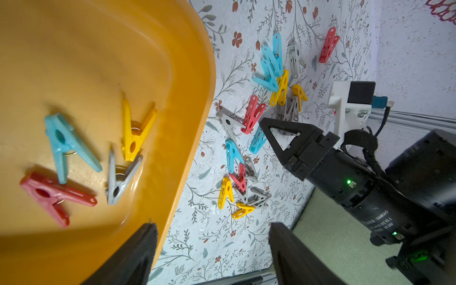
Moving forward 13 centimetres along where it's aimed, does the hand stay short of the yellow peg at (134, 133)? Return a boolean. False
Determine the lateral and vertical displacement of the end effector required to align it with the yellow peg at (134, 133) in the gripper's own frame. Left 8.2 centimetres, up 2.3 centimetres
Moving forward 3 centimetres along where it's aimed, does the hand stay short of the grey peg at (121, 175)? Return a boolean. True
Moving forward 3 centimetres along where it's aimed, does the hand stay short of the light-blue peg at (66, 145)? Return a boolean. True
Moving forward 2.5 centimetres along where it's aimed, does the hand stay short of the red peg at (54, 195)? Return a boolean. True
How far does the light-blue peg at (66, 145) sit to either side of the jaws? Left 12.0 centimetres
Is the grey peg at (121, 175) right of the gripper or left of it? Left
